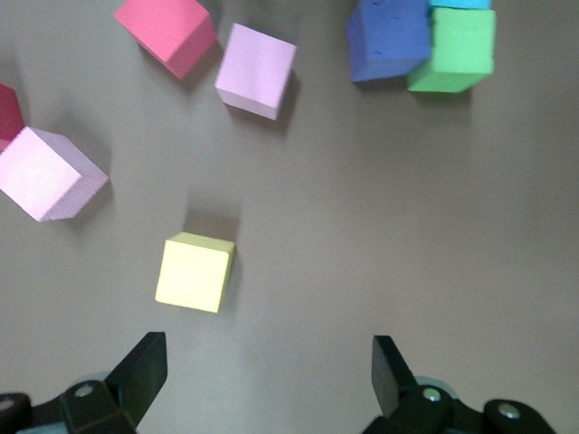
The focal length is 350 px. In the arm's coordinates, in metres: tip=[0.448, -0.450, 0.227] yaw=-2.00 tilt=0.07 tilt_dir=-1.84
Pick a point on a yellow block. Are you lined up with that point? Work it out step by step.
Yellow block: pixel (195, 266)
Going straight down, the gripper lands at: (269, 259)
Offset right in the image ≈ -0.070 m
Offset up in the image ≈ 0.008 m
Image right, in the arm's axes = (cos(yaw), sin(yaw)) = (cos(-2.00), sin(-2.00)) = (-0.416, -0.909)
Image up, in the arm's axes = (-sin(yaw), cos(yaw)) = (0.909, -0.416)
Move = offset right × image right + offset up × image up = -0.070 × (-0.416, -0.909) + 0.008 × (0.909, -0.416) = (0.036, 0.060) m
Target = tip + move = (0.448, -0.450) + (0.036, 0.060) = (0.484, -0.390) m
Distance to move = √(0.036² + 0.060²) = 0.070 m
Lined up (within 0.02 m)? 0.070 ≥ 0.02, so no
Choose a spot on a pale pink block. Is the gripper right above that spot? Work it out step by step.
Pale pink block: pixel (47, 175)
Going straight down, the gripper lands at: (269, 259)
Offset right in the image ≈ -0.201 m
Offset up in the image ≈ 0.096 m
Image right, in the arm's axes = (cos(yaw), sin(yaw)) = (cos(-2.00), sin(-2.00)) = (-0.416, -0.909)
Image up, in the arm's axes = (-sin(yaw), cos(yaw)) = (0.909, -0.416)
Move = offset right × image right + offset up × image up = -0.201 × (-0.416, -0.909) + 0.096 × (0.909, -0.416) = (0.171, 0.143) m
Target = tip + move = (0.448, -0.450) + (0.171, 0.143) = (0.619, -0.307) m
Distance to move = √(0.171² + 0.143²) = 0.223 m
Lined up (within 0.02 m)? 0.223 ≥ 0.02, so no
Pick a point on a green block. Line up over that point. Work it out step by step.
Green block: pixel (461, 61)
Going straight down, the gripper lands at: (269, 259)
Offset right in the image ≈ 0.189 m
Offset up in the image ≈ 0.199 m
Image right, in the arm's axes = (cos(yaw), sin(yaw)) = (cos(-2.00), sin(-2.00)) = (-0.416, -0.909)
Image up, in the arm's axes = (-sin(yaw), cos(yaw)) = (0.909, -0.416)
Move = offset right × image right + offset up × image up = 0.189 × (-0.416, -0.909) + 0.199 × (0.909, -0.416) = (0.102, -0.255) m
Target = tip + move = (0.448, -0.450) + (0.102, -0.255) = (0.550, -0.705) m
Distance to move = √(0.102² + (-0.255)²) = 0.275 m
Lined up before moving (within 0.02 m)? 0.275 ≥ 0.02, so no
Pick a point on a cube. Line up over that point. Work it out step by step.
Cube: pixel (389, 32)
Going straight down, the gripper lands at: (269, 259)
Offset right in the image ≈ 0.118 m
Offset up in the image ≈ 0.225 m
Image right, in the arm's axes = (cos(yaw), sin(yaw)) = (cos(-2.00), sin(-2.00)) = (-0.416, -0.909)
Image up, in the arm's axes = (-sin(yaw), cos(yaw)) = (0.909, -0.416)
Move = offset right × image right + offset up × image up = 0.118 × (-0.416, -0.909) + 0.225 × (0.909, -0.416) = (0.155, -0.201) m
Target = tip + move = (0.448, -0.450) + (0.155, -0.201) = (0.603, -0.651) m
Distance to move = √(0.155² + (-0.201)²) = 0.254 m
Lined up before moving (within 0.02 m)? 0.254 ≥ 0.02, so no
